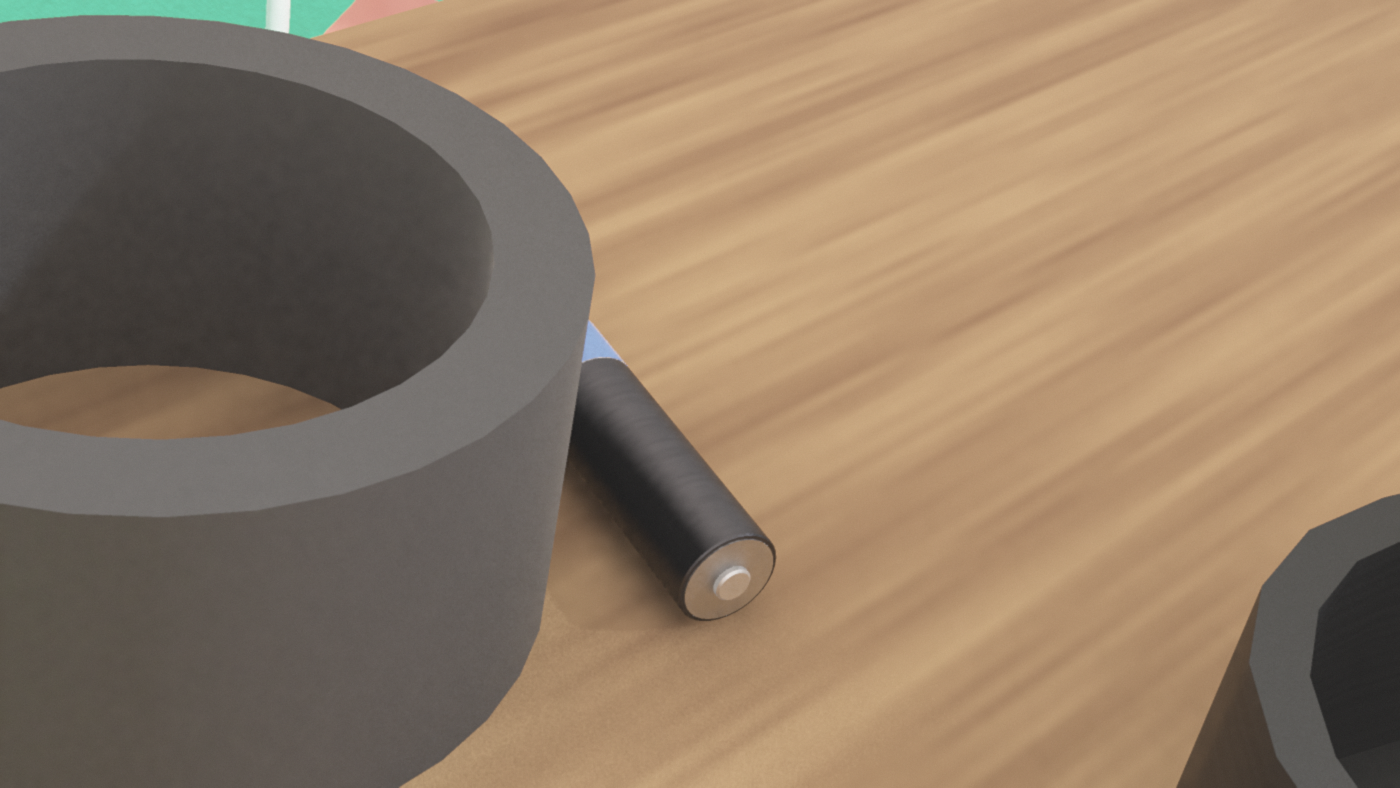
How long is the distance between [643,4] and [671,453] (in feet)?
0.512

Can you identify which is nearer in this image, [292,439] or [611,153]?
[292,439]

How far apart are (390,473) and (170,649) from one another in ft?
0.092

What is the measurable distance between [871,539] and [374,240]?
0.078 meters

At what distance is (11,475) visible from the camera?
0.202m

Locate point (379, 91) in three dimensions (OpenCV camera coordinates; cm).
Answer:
(-4.1, -3.8, 27.1)

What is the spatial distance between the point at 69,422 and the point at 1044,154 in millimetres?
185

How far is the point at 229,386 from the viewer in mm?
296

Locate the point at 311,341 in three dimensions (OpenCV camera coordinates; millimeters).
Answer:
(-53, -7, 291)

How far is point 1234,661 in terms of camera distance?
0.231 m

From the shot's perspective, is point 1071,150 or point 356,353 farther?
point 1071,150

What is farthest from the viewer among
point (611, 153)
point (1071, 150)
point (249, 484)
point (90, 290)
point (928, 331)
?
point (1071, 150)

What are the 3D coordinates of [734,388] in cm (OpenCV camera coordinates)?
(0.5, -0.1, 31.4)

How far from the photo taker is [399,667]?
0.229 m

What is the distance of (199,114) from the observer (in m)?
0.274

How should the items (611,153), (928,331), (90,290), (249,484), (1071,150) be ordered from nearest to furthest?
(249,484) → (90,290) → (928,331) → (611,153) → (1071,150)

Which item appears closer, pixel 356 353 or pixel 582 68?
pixel 356 353

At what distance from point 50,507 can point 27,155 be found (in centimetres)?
8.4

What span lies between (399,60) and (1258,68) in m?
0.174

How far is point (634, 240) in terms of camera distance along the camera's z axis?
34.2cm

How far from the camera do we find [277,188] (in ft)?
0.915

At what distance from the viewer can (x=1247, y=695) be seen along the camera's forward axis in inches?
8.58

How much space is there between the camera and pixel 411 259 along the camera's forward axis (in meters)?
0.273
